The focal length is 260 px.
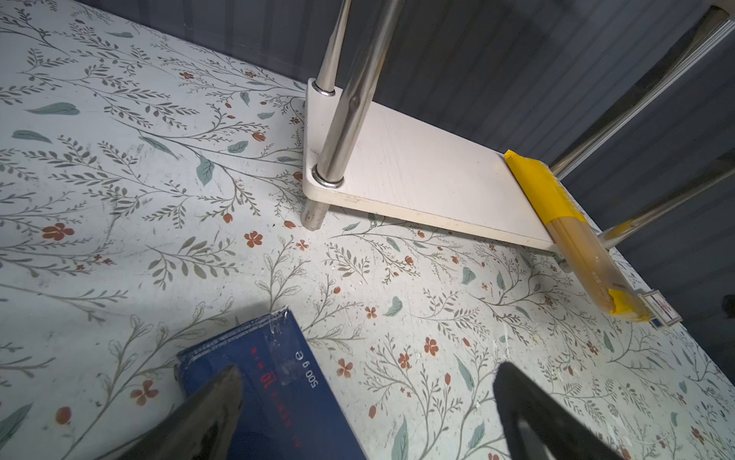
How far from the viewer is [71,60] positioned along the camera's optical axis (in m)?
0.275

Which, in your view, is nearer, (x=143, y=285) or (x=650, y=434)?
(x=143, y=285)

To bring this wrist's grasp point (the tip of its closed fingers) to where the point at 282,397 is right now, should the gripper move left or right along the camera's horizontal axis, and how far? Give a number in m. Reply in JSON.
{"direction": "left", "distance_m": 0.049}

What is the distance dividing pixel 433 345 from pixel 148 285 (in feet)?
0.807

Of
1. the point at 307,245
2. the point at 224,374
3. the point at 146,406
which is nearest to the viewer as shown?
the point at 224,374

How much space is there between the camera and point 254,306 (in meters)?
0.209

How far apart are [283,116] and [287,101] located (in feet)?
0.145

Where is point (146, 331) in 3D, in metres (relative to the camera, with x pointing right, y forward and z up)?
(-0.148, 0.171, -0.063)

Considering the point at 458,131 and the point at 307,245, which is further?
the point at 458,131

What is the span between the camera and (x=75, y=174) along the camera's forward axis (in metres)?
0.210

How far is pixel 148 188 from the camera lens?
22.9 cm

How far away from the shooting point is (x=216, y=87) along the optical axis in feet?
1.154

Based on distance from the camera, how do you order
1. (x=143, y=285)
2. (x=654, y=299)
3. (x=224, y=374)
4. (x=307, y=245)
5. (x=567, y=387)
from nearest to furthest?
1. (x=224, y=374)
2. (x=143, y=285)
3. (x=307, y=245)
4. (x=567, y=387)
5. (x=654, y=299)

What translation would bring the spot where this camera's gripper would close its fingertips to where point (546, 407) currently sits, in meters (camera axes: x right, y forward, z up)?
(0.050, -0.023, 0.005)

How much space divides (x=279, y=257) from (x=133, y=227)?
114 millimetres

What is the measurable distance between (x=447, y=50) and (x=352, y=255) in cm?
45.9

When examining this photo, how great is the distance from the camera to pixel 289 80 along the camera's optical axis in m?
0.446

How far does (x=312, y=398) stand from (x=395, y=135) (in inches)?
11.53

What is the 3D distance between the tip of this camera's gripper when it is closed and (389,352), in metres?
0.150

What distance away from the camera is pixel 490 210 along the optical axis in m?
0.332

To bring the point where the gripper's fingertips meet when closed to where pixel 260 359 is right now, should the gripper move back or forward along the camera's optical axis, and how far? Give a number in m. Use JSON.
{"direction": "forward", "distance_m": 0.063}

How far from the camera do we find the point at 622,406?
1.042 ft

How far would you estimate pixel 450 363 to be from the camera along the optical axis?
0.253m

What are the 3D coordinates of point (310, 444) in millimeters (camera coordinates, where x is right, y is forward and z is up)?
(-32, 143, -111)

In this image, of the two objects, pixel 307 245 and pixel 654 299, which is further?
pixel 654 299

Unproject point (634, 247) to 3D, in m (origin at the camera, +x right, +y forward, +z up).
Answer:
(0.663, 0.639, -0.041)

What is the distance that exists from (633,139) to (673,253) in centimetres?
28.1
